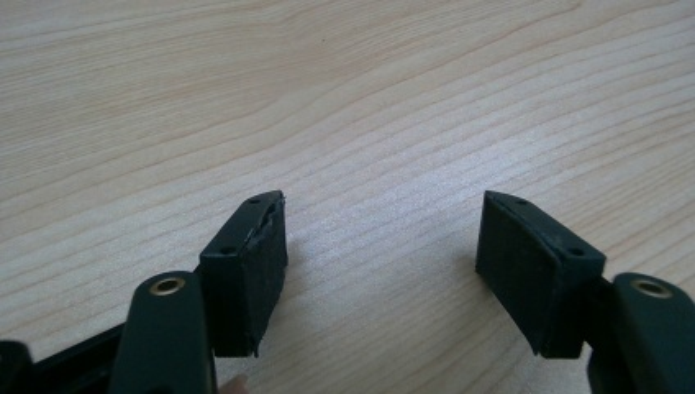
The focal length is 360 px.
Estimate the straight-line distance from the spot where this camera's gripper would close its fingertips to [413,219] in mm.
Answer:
11

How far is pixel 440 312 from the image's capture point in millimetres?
99

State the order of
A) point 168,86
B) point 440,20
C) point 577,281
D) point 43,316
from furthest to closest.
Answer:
point 440,20
point 168,86
point 43,316
point 577,281

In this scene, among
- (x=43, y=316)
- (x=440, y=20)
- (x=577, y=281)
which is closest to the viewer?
(x=577, y=281)

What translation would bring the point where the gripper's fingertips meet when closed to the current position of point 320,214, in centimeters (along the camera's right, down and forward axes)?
(-1.9, -0.1, 0.2)

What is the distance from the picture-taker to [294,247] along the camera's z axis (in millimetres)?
109

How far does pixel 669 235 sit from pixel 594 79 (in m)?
0.071

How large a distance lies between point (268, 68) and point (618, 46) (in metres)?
0.156

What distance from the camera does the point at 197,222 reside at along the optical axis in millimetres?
113

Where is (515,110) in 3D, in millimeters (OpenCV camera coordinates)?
(66, -33, 138)

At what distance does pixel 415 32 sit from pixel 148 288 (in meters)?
0.151

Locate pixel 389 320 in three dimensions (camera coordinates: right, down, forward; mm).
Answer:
(12, 34, 98)

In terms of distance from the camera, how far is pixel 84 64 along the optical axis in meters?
0.151

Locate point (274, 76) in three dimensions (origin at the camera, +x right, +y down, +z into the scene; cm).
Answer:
(-3.0, -5.0, 14.8)

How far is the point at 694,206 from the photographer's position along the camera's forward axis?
0.383 feet

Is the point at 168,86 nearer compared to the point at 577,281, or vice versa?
the point at 577,281

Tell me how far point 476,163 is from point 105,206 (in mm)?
127

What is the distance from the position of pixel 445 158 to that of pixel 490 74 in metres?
0.050

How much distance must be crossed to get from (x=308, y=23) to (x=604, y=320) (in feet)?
0.524

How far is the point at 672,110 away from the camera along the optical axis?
138 mm

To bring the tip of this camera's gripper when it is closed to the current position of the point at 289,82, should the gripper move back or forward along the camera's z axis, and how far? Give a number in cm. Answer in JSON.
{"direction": "forward", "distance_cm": 3.3}

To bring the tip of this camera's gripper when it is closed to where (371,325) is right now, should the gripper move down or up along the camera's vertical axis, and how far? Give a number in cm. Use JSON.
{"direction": "down", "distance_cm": 2.9}

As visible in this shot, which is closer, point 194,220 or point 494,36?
point 194,220

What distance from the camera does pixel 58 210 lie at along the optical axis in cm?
11.5

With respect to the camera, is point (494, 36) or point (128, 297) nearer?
point (128, 297)

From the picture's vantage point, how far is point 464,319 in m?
0.098

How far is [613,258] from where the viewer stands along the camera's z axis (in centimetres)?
10.7
